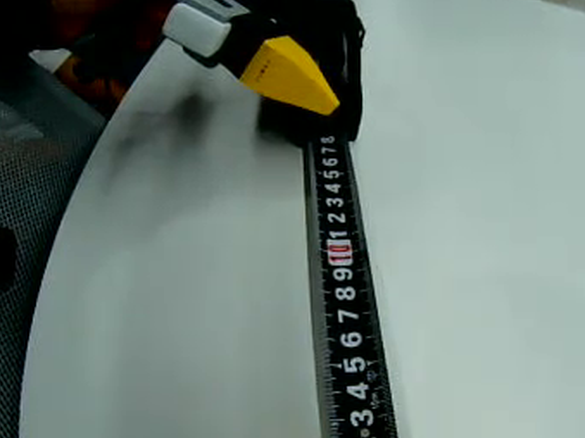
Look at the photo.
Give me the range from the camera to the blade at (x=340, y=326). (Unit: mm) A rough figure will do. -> The blade at (x=340, y=326) sits about 125 mm away.
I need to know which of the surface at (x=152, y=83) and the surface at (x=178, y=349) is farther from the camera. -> The surface at (x=152, y=83), by depth.
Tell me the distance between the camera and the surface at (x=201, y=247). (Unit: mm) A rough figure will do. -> I'd say 184 mm.
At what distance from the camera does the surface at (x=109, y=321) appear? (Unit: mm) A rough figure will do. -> Approximately 170 mm.
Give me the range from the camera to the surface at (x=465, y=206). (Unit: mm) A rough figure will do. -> Somewhere near 167 mm.
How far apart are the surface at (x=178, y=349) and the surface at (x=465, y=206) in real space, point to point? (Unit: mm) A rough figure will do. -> I'd say 153 mm.
